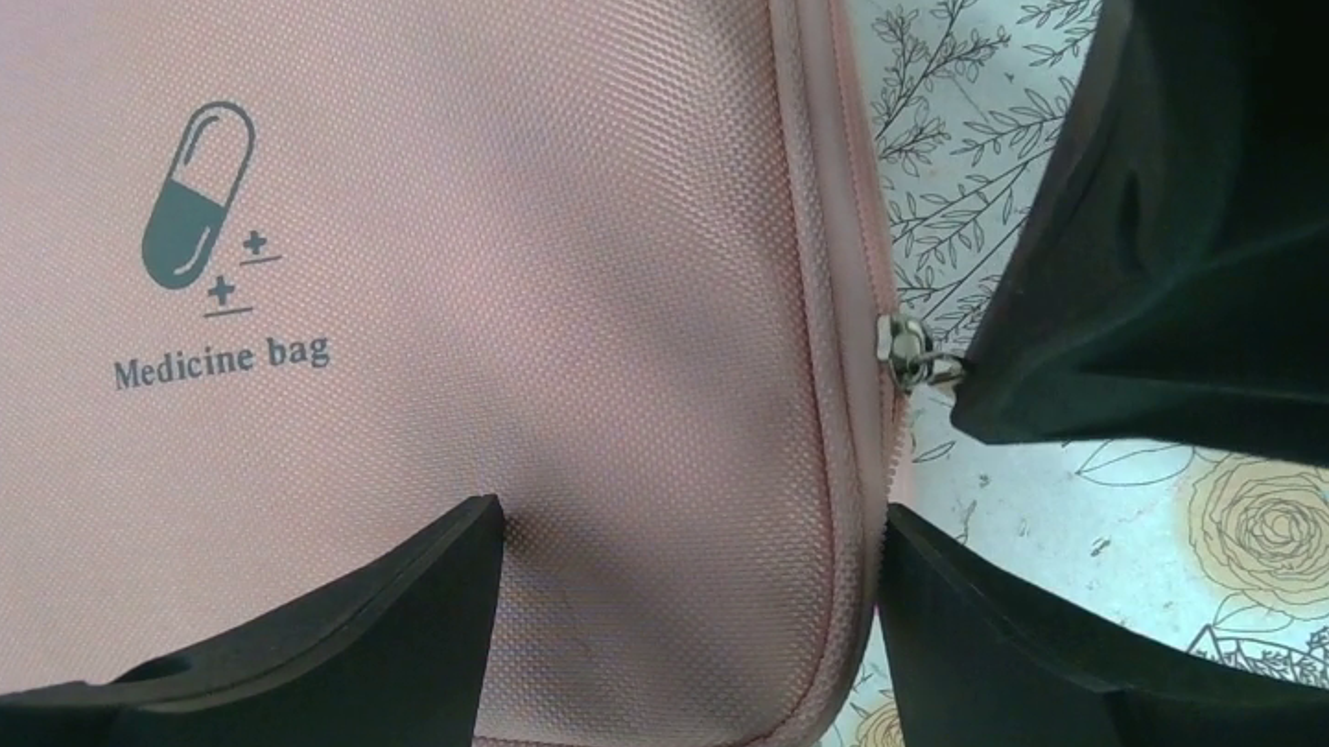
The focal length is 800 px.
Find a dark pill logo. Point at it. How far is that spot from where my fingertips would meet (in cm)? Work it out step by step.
Where the fingertips would meet: pixel (690, 518), depth ≈ 14.9 cm
Dark pill logo: pixel (201, 183), depth ≈ 15.6 cm
Forward = object depth − fingertip depth = 15.6 − 14.9 = 0.7 cm
Right of the fingertips ≈ -9.8 cm
Down from the fingertips ≈ -6.5 cm
Distance = √(forward² + right² + down²) = √(0.7² + (-9.8)² + (-6.5)²) = 11.8 cm
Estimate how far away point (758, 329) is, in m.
0.122
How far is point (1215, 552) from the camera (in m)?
0.186
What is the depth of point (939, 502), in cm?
20.8
